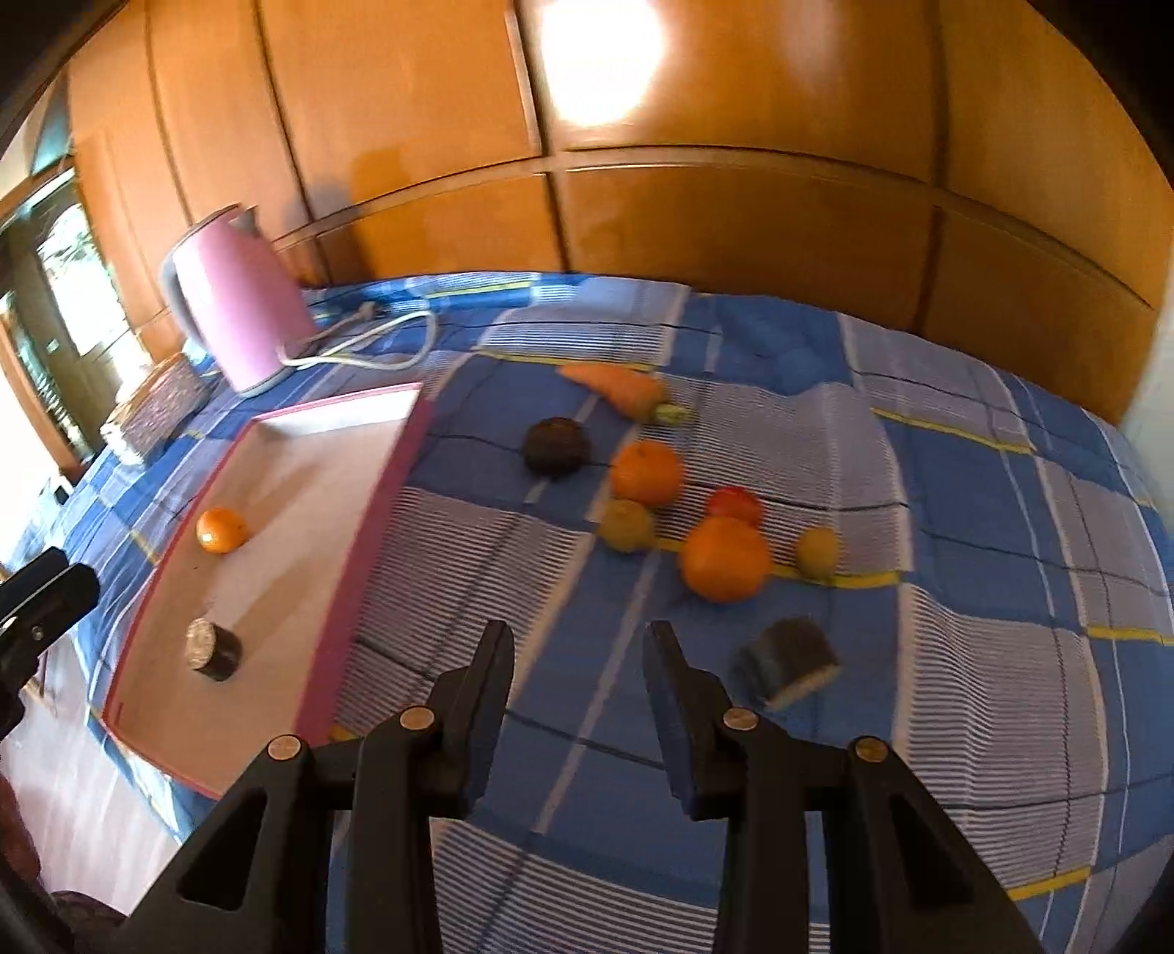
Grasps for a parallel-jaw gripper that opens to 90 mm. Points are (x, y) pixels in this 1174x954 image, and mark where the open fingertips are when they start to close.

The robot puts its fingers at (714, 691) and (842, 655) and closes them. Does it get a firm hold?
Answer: Yes

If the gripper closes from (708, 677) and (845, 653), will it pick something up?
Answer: Yes

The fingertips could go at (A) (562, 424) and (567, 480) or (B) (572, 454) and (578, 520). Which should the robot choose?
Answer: A

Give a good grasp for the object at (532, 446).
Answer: [[509, 461], [605, 443]]

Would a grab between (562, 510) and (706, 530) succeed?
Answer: No

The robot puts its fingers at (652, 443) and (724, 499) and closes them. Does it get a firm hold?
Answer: No

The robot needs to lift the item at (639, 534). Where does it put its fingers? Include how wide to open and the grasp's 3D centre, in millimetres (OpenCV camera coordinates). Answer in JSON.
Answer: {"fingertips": [[605, 467], [682, 534]], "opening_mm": 63, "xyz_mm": [34, -7, 239]}

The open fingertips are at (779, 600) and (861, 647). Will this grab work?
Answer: No

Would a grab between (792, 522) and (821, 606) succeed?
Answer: Yes

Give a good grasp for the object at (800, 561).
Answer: [[775, 539], [853, 581]]

